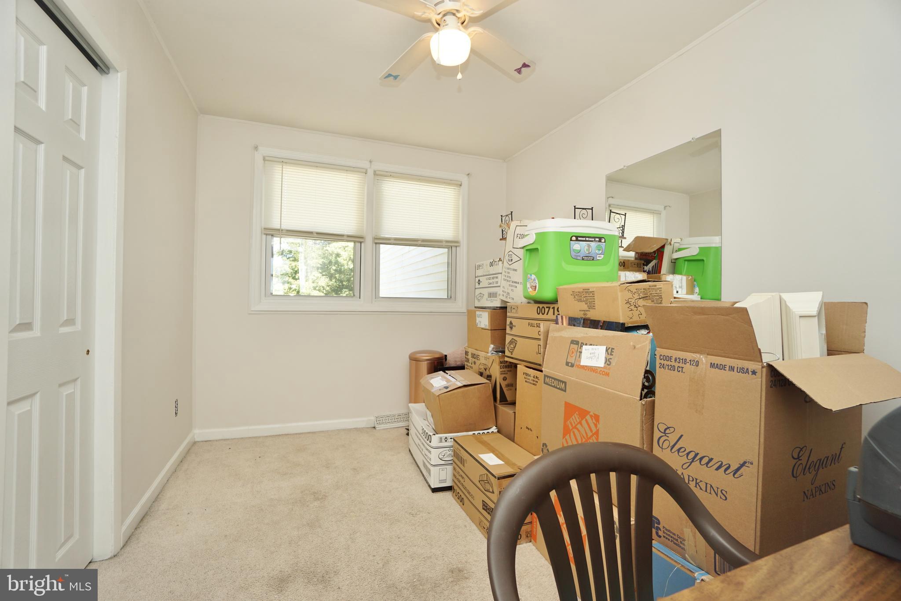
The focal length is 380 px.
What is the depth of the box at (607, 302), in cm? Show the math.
Edges: (558, 306), (673, 298)
Actual span ≈ 47.6 cm
Span in the image = √((673 - 558)² + (306 - 298)²) = 115 px
Distance = focal length × actual span / span in the image = 380 × 47.6 / 115 = 157.3 cm
